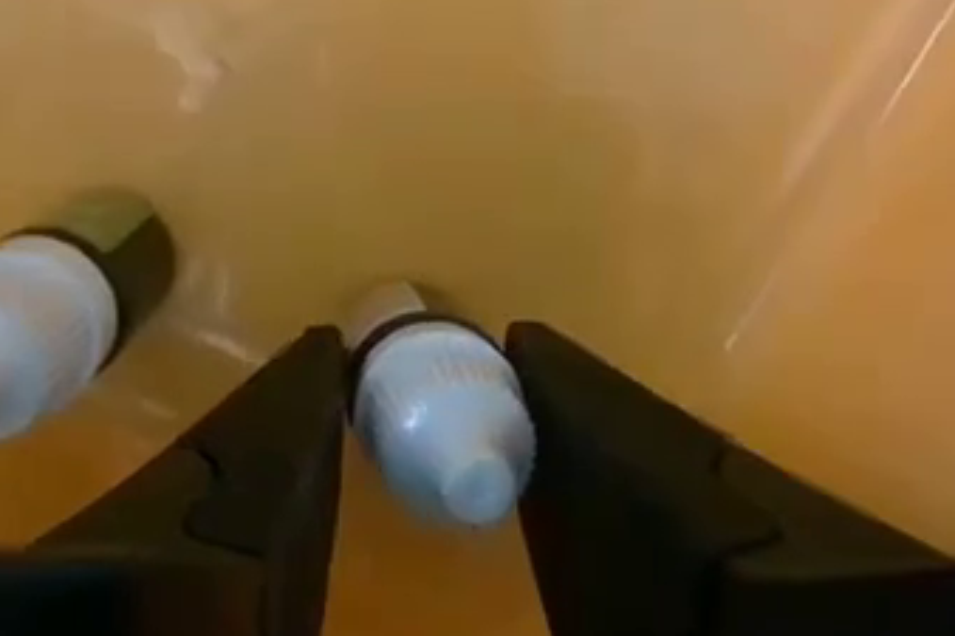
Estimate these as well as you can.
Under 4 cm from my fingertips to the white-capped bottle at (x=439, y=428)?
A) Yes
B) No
A)
